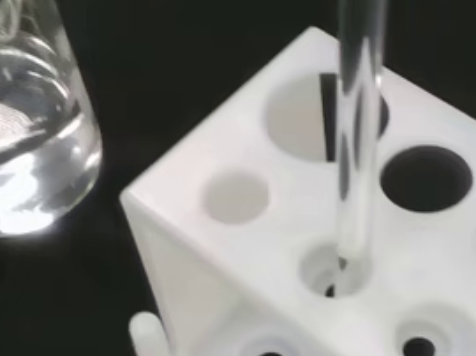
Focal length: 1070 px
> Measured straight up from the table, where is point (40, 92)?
5.2 centimeters
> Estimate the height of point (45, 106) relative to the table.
4.6 centimeters
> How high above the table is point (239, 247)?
8.9 centimeters
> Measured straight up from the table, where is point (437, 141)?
8.8 centimeters
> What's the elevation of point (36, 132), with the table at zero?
3.9 centimeters
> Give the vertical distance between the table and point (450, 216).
8.9 centimeters
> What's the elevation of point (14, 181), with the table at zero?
2.6 centimeters
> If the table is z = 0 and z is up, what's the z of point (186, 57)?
0.0 centimeters
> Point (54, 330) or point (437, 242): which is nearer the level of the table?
point (54, 330)
